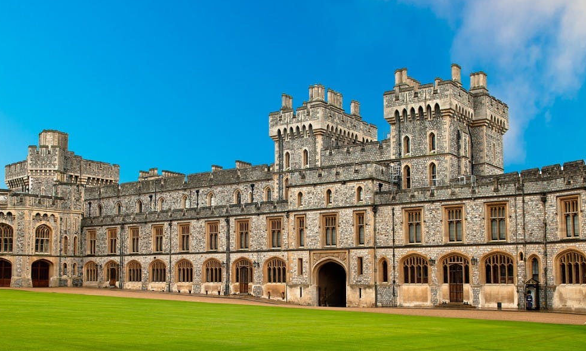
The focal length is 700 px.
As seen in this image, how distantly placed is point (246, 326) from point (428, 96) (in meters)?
27.3

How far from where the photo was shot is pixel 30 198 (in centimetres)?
5579

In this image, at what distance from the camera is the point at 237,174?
56985 mm

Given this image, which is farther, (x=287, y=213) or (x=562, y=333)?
(x=287, y=213)

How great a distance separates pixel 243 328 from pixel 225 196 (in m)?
36.2

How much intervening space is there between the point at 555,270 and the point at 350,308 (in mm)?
10917

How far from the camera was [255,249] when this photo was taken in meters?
48.8

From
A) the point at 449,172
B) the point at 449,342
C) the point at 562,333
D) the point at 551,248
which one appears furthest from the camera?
the point at 449,172

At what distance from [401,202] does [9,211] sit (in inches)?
1248

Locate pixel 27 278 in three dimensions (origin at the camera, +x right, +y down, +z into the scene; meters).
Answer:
(-21.05, 8.19, 54.60)

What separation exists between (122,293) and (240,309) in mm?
17742

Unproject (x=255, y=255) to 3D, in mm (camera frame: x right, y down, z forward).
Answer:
(-2604, 5611, 48699)

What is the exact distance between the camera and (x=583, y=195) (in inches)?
1387

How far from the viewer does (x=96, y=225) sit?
195 feet

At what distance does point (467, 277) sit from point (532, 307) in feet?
13.2

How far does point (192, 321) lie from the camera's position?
2359 cm

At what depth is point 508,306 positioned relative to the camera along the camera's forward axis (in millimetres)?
37103

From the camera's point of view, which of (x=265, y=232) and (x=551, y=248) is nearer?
(x=551, y=248)

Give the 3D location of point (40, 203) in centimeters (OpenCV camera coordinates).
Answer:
(-2072, 230, 5671)

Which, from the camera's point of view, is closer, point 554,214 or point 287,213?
point 554,214

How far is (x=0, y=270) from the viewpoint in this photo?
178 feet

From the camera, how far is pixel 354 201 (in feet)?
142

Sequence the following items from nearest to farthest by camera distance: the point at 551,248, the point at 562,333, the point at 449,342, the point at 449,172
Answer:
the point at 449,342, the point at 562,333, the point at 551,248, the point at 449,172
